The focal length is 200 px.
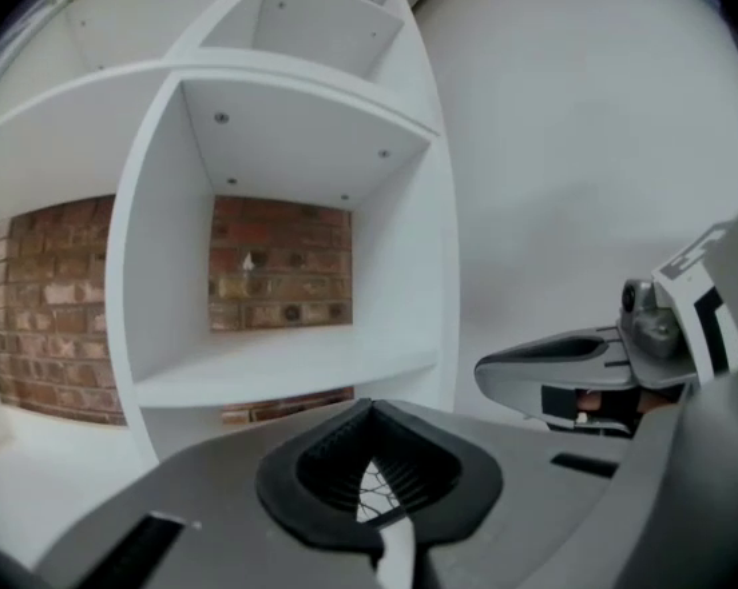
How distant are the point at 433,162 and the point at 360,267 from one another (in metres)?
0.210

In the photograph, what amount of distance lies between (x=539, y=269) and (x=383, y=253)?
1.199 ft

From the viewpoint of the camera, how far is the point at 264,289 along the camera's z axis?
1.299ft

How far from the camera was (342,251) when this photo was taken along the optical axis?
48.0 cm

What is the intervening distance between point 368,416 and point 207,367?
134 mm

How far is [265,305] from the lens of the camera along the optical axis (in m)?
0.397

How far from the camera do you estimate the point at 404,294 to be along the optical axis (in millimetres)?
258

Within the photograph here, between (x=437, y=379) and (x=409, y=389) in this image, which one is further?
(x=409, y=389)

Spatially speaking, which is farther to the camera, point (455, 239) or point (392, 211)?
point (392, 211)

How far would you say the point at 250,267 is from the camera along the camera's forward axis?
38.4 cm

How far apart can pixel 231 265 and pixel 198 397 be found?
1.111ft

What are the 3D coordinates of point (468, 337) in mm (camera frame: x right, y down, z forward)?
(284, 120, 532)

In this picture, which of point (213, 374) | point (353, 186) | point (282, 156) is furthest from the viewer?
point (353, 186)

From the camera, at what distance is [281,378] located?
5.08 inches

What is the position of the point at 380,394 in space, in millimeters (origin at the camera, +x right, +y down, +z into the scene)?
(18, 162, 303)

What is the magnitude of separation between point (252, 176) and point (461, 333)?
1.990 ft

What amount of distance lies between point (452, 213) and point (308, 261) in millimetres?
325

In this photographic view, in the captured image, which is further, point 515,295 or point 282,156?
point 515,295

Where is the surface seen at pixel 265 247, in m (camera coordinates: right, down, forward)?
(-0.219, -0.101, 0.398)

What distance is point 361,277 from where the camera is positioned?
357mm

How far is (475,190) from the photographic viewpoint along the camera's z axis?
0.499m

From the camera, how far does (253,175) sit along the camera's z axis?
24.7cm

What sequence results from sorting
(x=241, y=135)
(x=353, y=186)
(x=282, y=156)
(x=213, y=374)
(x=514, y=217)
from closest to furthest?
(x=213, y=374) → (x=241, y=135) → (x=282, y=156) → (x=353, y=186) → (x=514, y=217)
